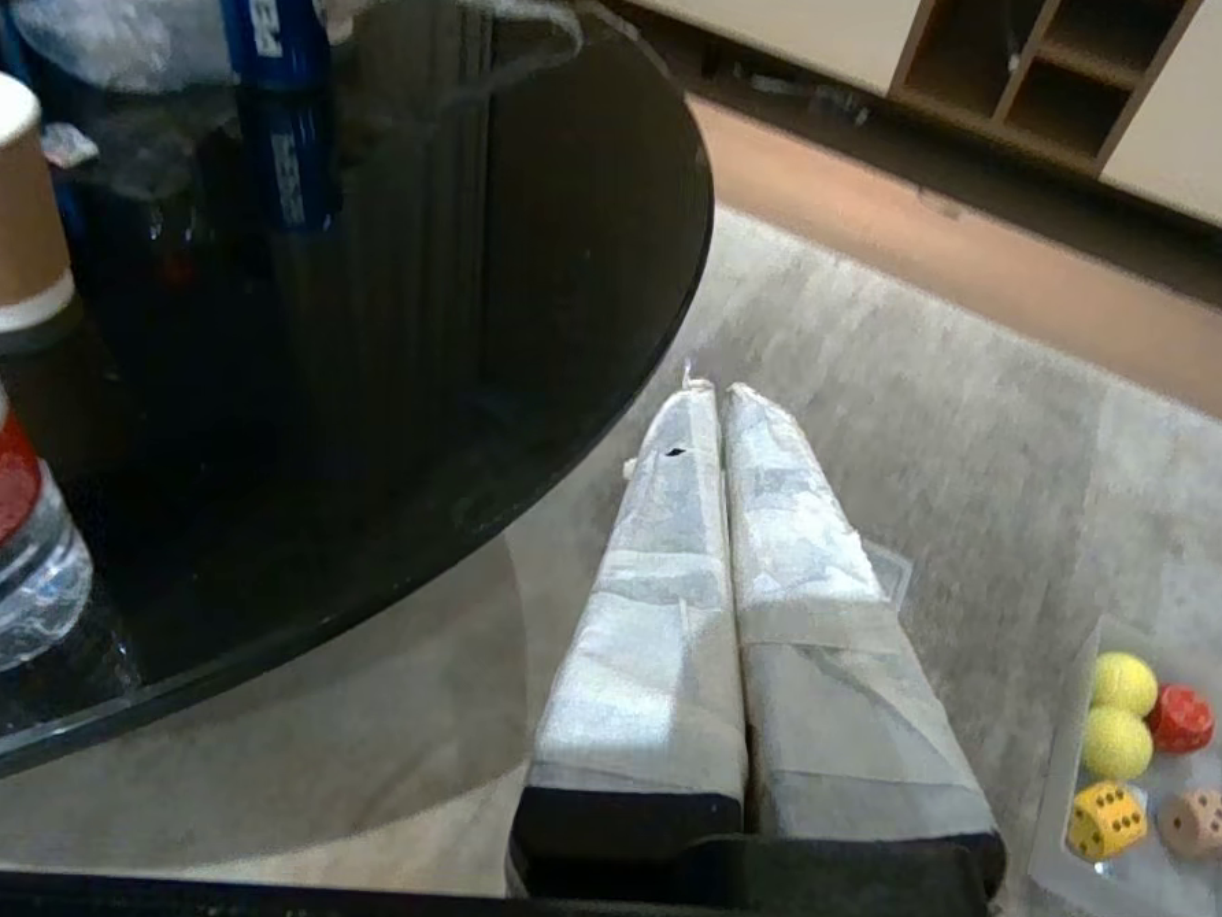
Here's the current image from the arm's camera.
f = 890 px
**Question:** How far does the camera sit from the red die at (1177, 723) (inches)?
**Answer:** 32.8 in

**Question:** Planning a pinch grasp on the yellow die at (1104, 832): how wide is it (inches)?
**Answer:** 2.7 in

